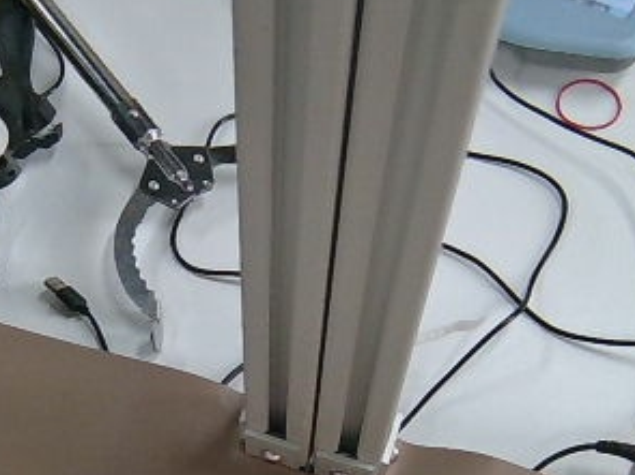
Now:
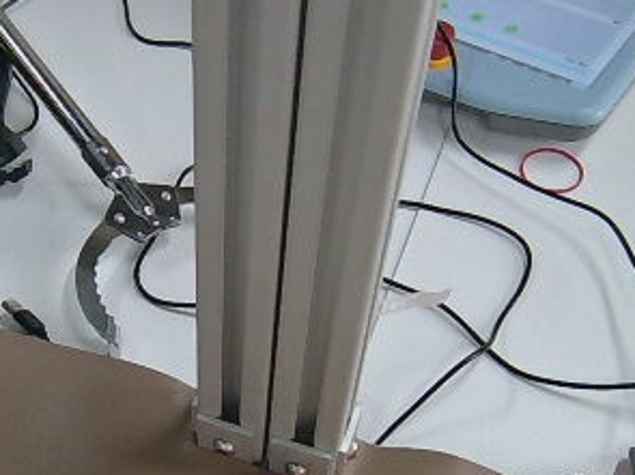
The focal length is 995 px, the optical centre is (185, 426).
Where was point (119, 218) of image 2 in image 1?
[153, 185]
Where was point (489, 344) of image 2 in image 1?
[525, 302]
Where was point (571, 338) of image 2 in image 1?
[606, 291]
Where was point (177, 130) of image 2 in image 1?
[208, 79]
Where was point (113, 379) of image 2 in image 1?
[162, 388]
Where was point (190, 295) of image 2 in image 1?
[228, 264]
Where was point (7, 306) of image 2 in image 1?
[49, 284]
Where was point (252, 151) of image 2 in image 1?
[293, 242]
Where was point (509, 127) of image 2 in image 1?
[544, 59]
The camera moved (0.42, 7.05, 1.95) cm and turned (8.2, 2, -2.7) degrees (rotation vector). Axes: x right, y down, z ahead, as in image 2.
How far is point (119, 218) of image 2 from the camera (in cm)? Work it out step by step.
Match in image 1: (153, 185)
Lens distortion: small
Corrected for the turn = (153, 185) rotated by (-8.2, -2, 2.7) degrees = (127, 329)
Disparity in y = 329 - 218 = 111 px
Pixels from centre = 329 - 426 = -97 px
Depth = (focal length · move down - pixels from centre · move ahead) / disparity = (995 · 7.05 - (-97) · 1.95) / 111 = (7014.75 - (-189.15)) / 111 = 7203.9 / 111 = 64.9 cm
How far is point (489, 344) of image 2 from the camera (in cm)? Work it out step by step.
Match in image 1: (525, 302)
Lens distortion: small
Corrected for the turn = (525, 302) rotated by (-8.2, -2, 2.7) degrees = (487, 461)
Disparity in y = 461 - 344 = 117 px
Pixels from centre = 461 - 426 = 35 px
Depth = (focal length · move down - pixels from centre · move ahead) / disparity = (995 · 7.05 - 35 · 1.95) / 117 = (7014.75 - 68.25) / 117 = 6946.5 / 117 = 59.4 cm
